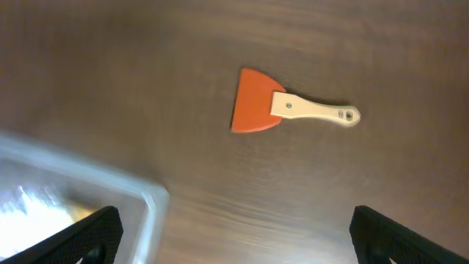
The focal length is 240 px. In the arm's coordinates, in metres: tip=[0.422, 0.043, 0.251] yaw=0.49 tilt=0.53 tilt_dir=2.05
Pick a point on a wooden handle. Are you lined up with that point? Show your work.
Wooden handle: at (292, 107)
Going straight down, the gripper lands at: (232, 173)
Error right in the picture ≈ 0.087 m
Error up in the picture ≈ 0.097 m
Picture right, in the arm's axes = (cos(yaw), sin(yaw)) = (cos(0.49), sin(0.49)) = (0.882, 0.471)
Picture up, in the arm's axes = (-sin(yaw), cos(yaw)) = (-0.471, 0.882)
Move = error right × picture right + error up × picture up = 0.087 × (0.882, 0.471) + 0.097 × (-0.471, 0.882) = (0.031, 0.127) m
Target = tip + move = (0.422, 0.043) + (0.031, 0.127) = (0.453, 0.170) m
Length of the move = √(0.031² + 0.127²) = 0.131 m
Lined up (within 0.02 m)? 0.131 ≥ 0.02, so no
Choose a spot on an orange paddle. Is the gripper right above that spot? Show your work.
Orange paddle: at (264, 105)
Going straight down, the gripper lands at: (232, 173)
Error right in the picture ≈ 0.048 m
Error up in the picture ≈ 0.100 m
Picture right, in the arm's axes = (cos(yaw), sin(yaw)) = (cos(0.49), sin(0.49)) = (0.882, 0.471)
Picture up, in the arm's axes = (-sin(yaw), cos(yaw)) = (-0.471, 0.882)
Move = error right × picture right + error up × picture up = 0.048 × (0.882, 0.471) + 0.100 × (-0.471, 0.882) = (-0.005, 0.111) m
Target = tip + move = (0.422, 0.043) + (-0.005, 0.111) = (0.417, 0.154) m
Length of the move = √((-0.005)² + 0.111²) = 0.111 m
Lined up (within 0.02 m)? 0.111 ≥ 0.02, so no
